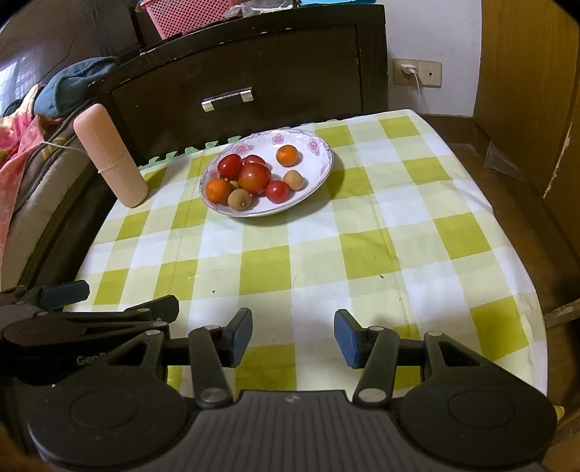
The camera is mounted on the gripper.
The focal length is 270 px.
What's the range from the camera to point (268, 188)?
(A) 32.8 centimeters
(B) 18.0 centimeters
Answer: (A)
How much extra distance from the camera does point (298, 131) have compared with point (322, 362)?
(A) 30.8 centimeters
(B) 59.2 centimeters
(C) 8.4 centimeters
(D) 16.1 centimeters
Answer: (D)
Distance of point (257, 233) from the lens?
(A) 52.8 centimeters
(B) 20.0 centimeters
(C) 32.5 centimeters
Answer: (C)
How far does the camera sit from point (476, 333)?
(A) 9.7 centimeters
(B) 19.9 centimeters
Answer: (B)
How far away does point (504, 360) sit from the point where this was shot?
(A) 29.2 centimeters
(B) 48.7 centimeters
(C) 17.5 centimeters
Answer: (C)
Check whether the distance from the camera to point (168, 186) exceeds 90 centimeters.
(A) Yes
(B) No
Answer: (B)
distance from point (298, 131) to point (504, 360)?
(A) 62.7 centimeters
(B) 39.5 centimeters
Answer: (B)
